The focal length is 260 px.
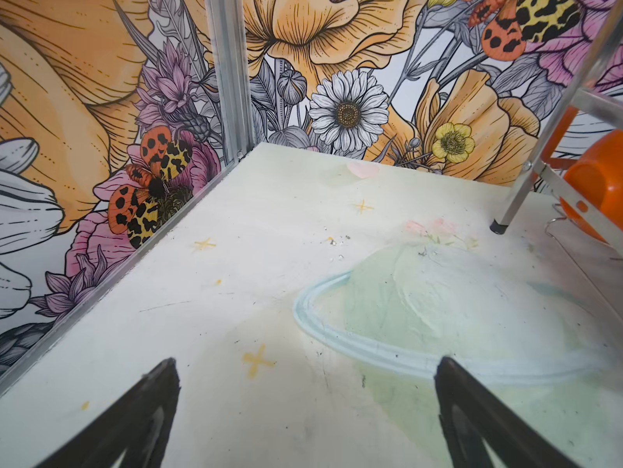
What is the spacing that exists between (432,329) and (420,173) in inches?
10.28

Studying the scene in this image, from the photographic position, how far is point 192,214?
0.316 meters

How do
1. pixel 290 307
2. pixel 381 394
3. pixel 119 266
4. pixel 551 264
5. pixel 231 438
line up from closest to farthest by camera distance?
pixel 231 438 → pixel 381 394 → pixel 290 307 → pixel 551 264 → pixel 119 266

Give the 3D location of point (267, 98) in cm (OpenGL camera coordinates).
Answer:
(-7.6, 22.0, -44.7)

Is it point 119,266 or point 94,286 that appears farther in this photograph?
point 119,266

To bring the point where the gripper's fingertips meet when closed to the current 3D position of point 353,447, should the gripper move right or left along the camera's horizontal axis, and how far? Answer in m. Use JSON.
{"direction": "right", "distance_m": 0.028}

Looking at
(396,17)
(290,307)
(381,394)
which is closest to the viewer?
(381,394)

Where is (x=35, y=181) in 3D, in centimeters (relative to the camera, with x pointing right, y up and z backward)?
(-23.1, 4.1, -21.5)

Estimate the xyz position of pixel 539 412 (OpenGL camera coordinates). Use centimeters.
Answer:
(15.6, -11.4, -18.6)

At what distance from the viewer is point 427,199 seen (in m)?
0.363

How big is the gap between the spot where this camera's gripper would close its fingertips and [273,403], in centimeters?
10.7

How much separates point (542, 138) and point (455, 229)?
0.381 ft

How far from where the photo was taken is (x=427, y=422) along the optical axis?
178mm

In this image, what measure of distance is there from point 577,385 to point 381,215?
0.700 ft

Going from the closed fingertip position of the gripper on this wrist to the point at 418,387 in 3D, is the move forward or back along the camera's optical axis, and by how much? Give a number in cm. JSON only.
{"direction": "forward", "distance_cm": 9.7}

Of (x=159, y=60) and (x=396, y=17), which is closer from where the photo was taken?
(x=159, y=60)

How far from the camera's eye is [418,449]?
0.550ft

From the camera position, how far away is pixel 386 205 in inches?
13.72

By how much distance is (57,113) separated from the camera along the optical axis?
0.218 m

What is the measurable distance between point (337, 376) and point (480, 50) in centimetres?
39.8

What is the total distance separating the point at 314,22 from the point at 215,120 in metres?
0.205

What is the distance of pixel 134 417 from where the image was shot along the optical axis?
0.072m

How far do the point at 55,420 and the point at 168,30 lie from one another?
363 millimetres

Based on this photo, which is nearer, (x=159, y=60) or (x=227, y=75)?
(x=159, y=60)

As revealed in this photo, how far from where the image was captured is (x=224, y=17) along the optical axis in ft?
1.194

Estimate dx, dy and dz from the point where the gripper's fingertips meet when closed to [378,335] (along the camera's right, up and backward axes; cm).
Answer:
(5.7, -3.0, -12.3)

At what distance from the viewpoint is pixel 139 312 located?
0.223 metres
